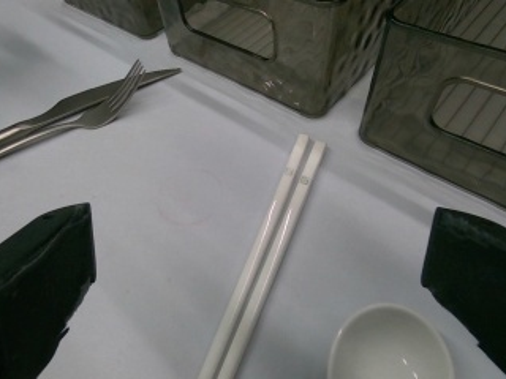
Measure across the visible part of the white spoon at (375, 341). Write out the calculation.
Real size ≈ 4.0 cm
Opposite edges: (332, 341), (443, 341)
Apparent size = 443 − 332 = 111 px
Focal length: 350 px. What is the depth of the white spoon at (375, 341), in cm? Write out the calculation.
Depth = focal length × real size ÷ apparent size = 350 × 4.0 ÷ 111 = 12.6 cm
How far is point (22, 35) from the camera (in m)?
0.346
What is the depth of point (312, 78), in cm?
20.2
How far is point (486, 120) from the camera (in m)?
0.205
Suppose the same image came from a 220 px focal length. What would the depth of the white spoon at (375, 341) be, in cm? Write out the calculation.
Depth = focal length × real size ÷ apparent size = 220 × 4.0 ÷ 111 = 7.9 cm
